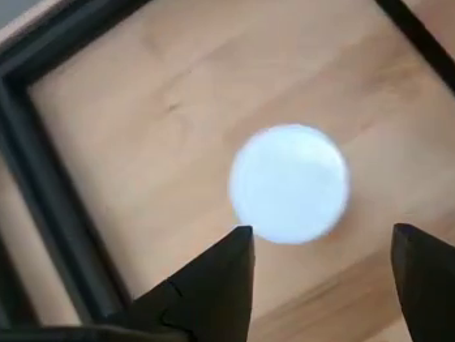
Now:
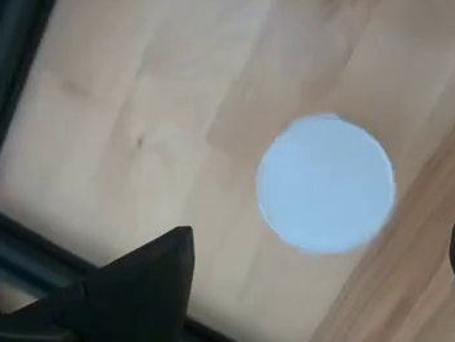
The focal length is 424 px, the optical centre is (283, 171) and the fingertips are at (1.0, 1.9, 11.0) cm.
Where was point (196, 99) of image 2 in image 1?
[232, 99]
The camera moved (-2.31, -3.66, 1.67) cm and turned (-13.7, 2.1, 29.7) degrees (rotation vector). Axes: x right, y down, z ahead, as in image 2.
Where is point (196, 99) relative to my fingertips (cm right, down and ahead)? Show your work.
Match in image 1: (232, 99)
Lens distortion: small
With the camera's turn undone = (232, 99) rotated by (13.7, -2.1, -29.7) degrees = (155, 35)
Shift in y = 35 - 99 = -64 px
Pixels from centre = 35 - 171 = -136 px
Depth = (focal length * move down - pixels from centre * move ahead) / shift = (424 * (-3.66) - (-136) * 1.67) / (-64) = (-1551.84 - (-227.12)) / (-64) = -1324.72 / (-64) = 20.7 cm
Right of the camera = (x - centre x) * depth / focal length = (196 - 283) * 20.7 / 424 = -4.2 cm
Down from the camera = (y - centre y) * depth / focal length = (99 - 171) * 20.7 / 424 = -3.5 cm
Offset = (right, down, depth) - fingertips = (-4.2, -3.5, 20.7) - (1.0, 1.9, 11.0) = (-5.2, -5.4, 9.7) cm
Between the fingers? no
